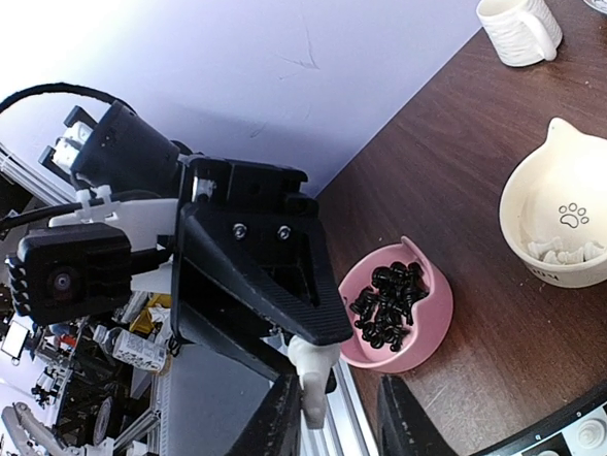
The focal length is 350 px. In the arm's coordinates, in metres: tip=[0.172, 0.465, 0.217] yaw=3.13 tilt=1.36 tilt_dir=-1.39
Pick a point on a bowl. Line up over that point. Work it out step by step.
Bowl: pixel (575, 192)
Spot straight below the gripper: (527, 435)
Error right in the image ≈ 0.112 m
Error up in the image ≈ 0.168 m
Image right, in the arm's axes = (cos(yaw), sin(yaw)) = (cos(3.13), sin(3.13)) = (-1.000, 0.012)
Image up, in the arm's axes = (-sin(yaw), cos(yaw)) = (-0.012, -1.000)
Move = error right · image right + error up · image up = 0.112 · (-1.000, 0.012) + 0.168 · (-0.012, -1.000) = (-0.114, -0.167) m
New position = tip + move = (0.172, 0.465) + (-0.114, -0.167) = (0.058, 0.298) m
Length of the move = √((-0.114)² + (-0.167)²) = 0.202 m
Lined up already (within 0.02 m)? 0.202 ≥ 0.02, so no
